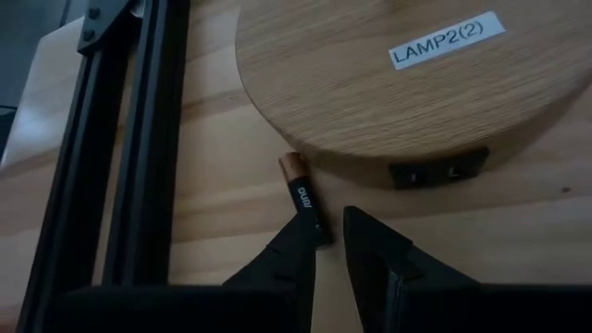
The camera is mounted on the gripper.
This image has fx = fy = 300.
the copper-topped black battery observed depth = 124 mm
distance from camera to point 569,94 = 79 mm
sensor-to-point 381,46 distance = 102 mm
